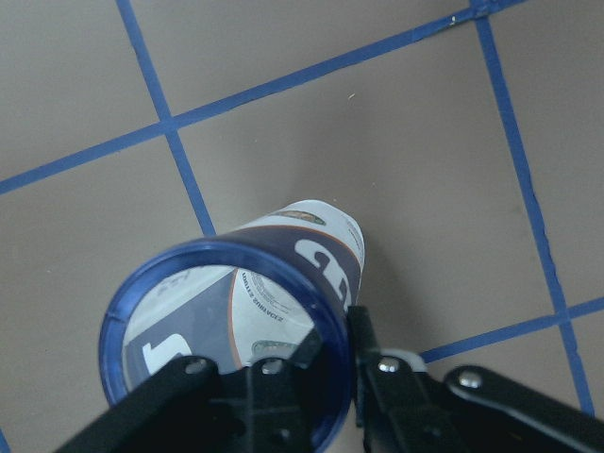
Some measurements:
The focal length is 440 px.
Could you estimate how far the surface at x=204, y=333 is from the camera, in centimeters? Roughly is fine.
The distance from the camera to the surface at x=204, y=333 is 19 cm.
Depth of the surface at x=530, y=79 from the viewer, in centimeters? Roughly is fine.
Along the camera's viewing axis, the surface at x=530, y=79 is 32 cm out.
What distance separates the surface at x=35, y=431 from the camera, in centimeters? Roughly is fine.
From where the picture was taken, the surface at x=35, y=431 is about 38 cm away.
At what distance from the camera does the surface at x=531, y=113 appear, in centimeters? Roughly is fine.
The range from the camera to the surface at x=531, y=113 is 32 cm.
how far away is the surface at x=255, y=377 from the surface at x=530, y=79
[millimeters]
The vector from the surface at x=530, y=79 to the surface at x=255, y=377 has a length of 309 mm.
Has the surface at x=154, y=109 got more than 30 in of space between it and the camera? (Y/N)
N
